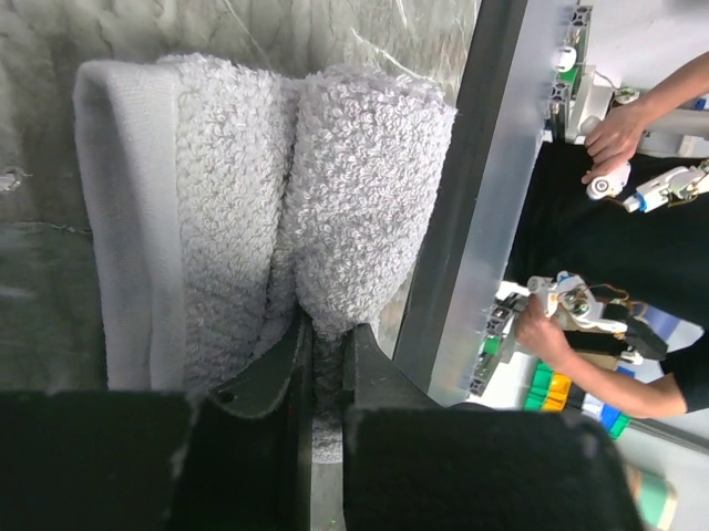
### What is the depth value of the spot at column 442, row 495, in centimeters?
3.0

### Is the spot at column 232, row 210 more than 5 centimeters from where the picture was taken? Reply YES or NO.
YES

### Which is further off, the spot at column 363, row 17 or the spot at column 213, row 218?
spot at column 363, row 17

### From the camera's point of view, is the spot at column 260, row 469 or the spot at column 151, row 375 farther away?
spot at column 151, row 375

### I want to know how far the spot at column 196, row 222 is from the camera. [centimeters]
9.8

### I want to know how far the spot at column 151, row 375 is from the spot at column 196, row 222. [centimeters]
4.0

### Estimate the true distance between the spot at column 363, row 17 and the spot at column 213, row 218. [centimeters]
11.1

